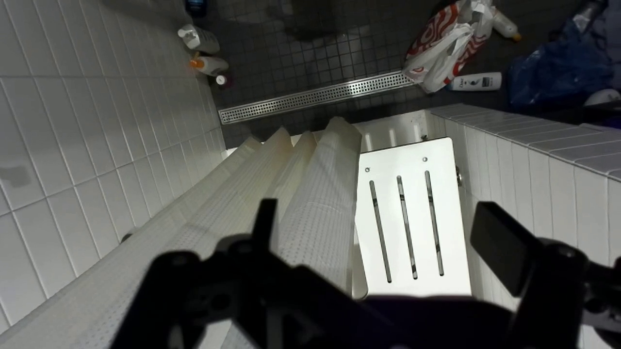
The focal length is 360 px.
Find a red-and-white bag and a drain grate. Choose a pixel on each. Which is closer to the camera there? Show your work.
Red-and-white bag: at (439, 44), depth ~ 123.2 cm
Drain grate: at (315, 99), depth ~ 161.9 cm
Compare the depths: 123.2 < 161.9
Closer to the camera: red-and-white bag
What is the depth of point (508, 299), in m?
1.005
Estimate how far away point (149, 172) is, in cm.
105.3
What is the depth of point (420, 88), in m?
1.561
